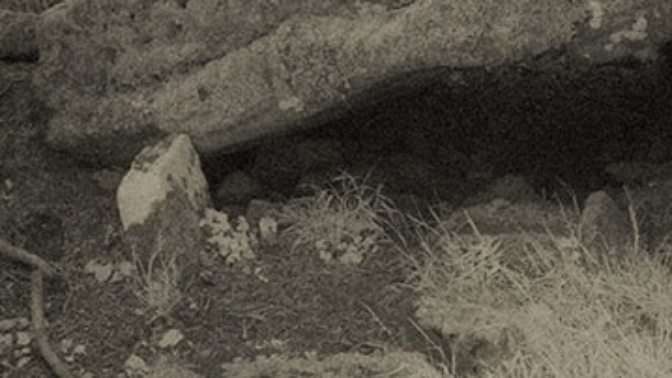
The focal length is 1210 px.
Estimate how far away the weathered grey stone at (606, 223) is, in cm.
368.4
